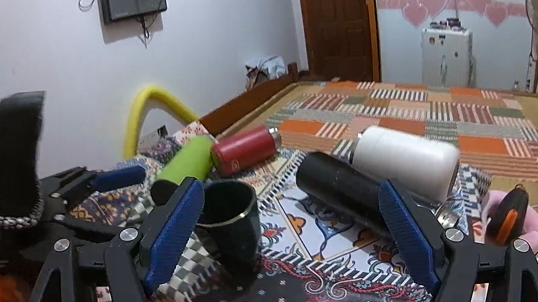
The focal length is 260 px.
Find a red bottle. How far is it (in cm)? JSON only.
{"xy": [237, 152], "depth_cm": 43.1}
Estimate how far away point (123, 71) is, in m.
1.201
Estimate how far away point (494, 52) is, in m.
1.596
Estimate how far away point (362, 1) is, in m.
2.508
